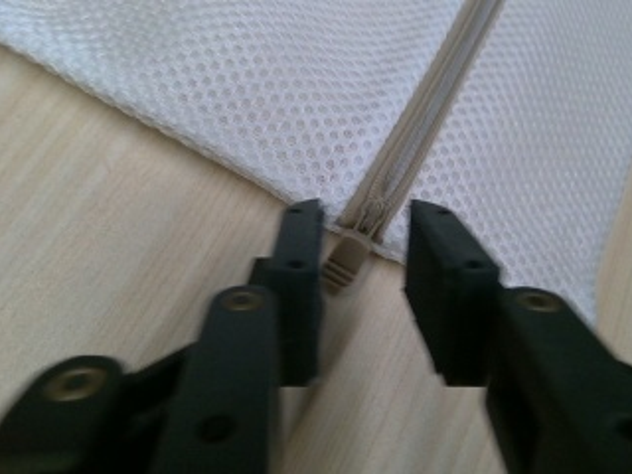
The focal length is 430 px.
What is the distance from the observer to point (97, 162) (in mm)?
126

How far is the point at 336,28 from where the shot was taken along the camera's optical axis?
152 mm

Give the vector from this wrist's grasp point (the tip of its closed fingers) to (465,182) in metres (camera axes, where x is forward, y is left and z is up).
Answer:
(0.033, -0.036, 0.021)

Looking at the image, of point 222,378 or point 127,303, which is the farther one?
point 127,303

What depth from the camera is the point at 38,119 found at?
12.6 cm

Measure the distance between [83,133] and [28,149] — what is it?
1.5cm

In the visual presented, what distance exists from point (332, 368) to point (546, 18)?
6.51 inches

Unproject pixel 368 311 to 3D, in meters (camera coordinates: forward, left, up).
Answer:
(0.128, -0.016, -0.022)

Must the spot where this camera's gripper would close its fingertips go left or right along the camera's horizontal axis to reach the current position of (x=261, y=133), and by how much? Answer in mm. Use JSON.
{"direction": "left", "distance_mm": 32}

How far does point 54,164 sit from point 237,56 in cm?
6.4

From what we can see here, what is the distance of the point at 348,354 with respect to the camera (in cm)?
12.3

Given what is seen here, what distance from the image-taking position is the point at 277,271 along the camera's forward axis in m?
0.078

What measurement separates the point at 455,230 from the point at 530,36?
12.4 cm

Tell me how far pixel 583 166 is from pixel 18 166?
0.187 m

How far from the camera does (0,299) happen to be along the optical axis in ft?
0.367

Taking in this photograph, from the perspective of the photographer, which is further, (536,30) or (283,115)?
(536,30)

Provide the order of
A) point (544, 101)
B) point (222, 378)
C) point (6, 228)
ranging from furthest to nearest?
point (544, 101) > point (6, 228) > point (222, 378)

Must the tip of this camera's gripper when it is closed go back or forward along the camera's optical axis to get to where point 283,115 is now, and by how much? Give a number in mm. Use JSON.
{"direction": "forward", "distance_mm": 29}

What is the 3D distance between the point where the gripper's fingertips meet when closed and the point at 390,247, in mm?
24

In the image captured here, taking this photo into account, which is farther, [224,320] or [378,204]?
[378,204]

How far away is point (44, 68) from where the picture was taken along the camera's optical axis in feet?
0.429

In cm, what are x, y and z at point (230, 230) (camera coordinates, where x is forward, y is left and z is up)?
(12.7, 2.5, 0.2)

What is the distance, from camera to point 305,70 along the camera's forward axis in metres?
0.144

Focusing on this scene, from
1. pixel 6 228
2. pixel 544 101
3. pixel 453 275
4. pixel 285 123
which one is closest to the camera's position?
pixel 453 275

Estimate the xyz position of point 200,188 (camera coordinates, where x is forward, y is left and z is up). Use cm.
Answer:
(12.9, 3.4, 1.4)

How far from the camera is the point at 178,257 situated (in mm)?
122

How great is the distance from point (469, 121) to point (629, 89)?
83mm
